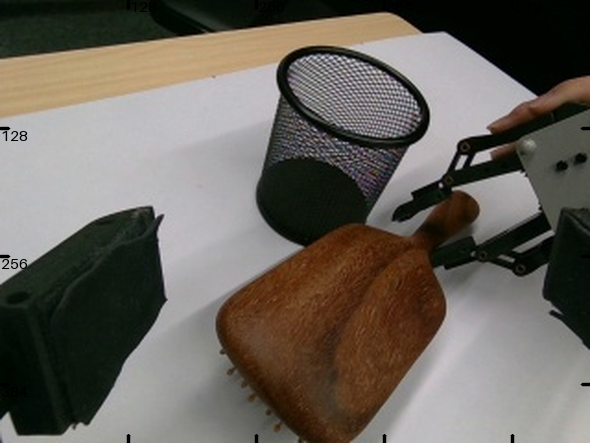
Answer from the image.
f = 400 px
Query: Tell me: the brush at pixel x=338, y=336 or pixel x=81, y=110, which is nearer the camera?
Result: the brush at pixel x=338, y=336
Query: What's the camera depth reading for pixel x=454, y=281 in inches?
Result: 11.1 inches
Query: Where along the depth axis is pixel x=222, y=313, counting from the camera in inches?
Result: 7.2 inches
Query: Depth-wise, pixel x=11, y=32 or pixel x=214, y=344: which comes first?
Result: pixel x=214, y=344
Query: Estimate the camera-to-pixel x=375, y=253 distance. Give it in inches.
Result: 8.9 inches
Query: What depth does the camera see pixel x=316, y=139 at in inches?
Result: 8.2 inches
